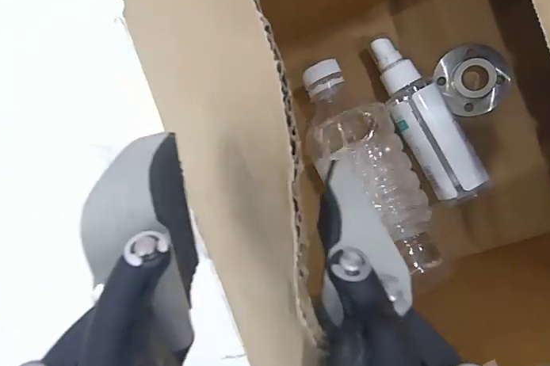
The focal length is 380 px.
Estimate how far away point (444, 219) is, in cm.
31.2
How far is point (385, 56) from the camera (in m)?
0.295
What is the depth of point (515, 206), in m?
0.299
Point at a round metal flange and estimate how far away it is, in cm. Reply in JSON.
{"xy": [473, 78], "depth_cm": 29.6}
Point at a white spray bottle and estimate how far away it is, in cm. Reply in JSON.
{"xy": [433, 131], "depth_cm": 27.4}
